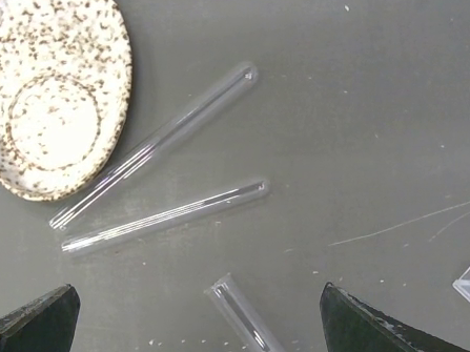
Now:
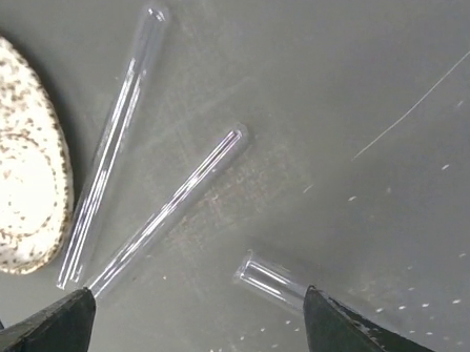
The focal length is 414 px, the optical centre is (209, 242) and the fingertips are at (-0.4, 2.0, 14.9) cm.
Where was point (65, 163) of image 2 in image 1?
[119, 131]
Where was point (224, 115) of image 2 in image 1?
[256, 168]
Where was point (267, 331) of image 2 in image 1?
[206, 344]
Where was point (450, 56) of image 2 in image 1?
[413, 212]
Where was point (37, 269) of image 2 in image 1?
[41, 200]
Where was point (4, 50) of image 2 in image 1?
[114, 20]
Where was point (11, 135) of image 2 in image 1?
[76, 82]
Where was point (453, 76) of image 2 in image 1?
[409, 225]
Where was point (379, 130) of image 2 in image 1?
[351, 236]
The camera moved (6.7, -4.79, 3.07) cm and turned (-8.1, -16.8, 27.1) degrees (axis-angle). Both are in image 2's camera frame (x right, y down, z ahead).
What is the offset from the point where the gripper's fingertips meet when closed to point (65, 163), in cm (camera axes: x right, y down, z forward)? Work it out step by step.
In image 1: (119, 131)
Lens distortion: small
With the camera's turn undone = (119, 131) rotated by (8.1, 16.8, -27.1) degrees = (182, 99)
Parallax in x = 182 - 65 = 117 px
Pixels from centre = 182 - 209 = -27 px
Depth = (focal length * move right - pixels from centre * move ahead) / parallax = (414 * 6.7 - (-27) * 3.07) / 117 = (2773.8 - (-82.89)) / 117 = 2856.69 / 117 = 24.4 cm
Right of the camera = (x - centre x) * depth / focal length = (65 - 209) * 24.4 / 414 = -8.5 cm
Down from the camera = (y - centre y) * depth / focal length = (163 - 242) * 24.4 / 414 = -4.7 cm
Offset = (right, down, depth) - fingertips = (-8.5, -4.7, 24.4) - (-0.4, 2.0, 14.9) = (-8.1, -6.7, 9.5) cm
Between the fingers? no
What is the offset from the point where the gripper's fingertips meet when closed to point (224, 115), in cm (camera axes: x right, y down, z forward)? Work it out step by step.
In image 1: (256, 168)
Lens distortion: small
With the camera's turn undone = (256, 168) rotated by (8.1, 16.8, -27.1) degrees = (327, 55)
Parallax in x = 327 - 224 = 103 px
Pixels from centre = 327 - 209 = 118 px
Depth = (focal length * move right - pixels from centre * move ahead) / parallax = (414 * 6.7 - 118 * 3.07) / 103 = (2773.8 - 362.26) / 103 = 2411.54 / 103 = 23.4 cm
Right of the camera = (x - centre x) * depth / focal length = (224 - 209) * 23.4 / 414 = 0.8 cm
Down from the camera = (y - centre y) * depth / focal length = (115 - 242) * 23.4 / 414 = -7.2 cm
Offset = (right, down, depth) - fingertips = (0.8, -7.2, 23.4) - (-0.4, 2.0, 14.9) = (1.2, -9.2, 8.5) cm
Between the fingers? no
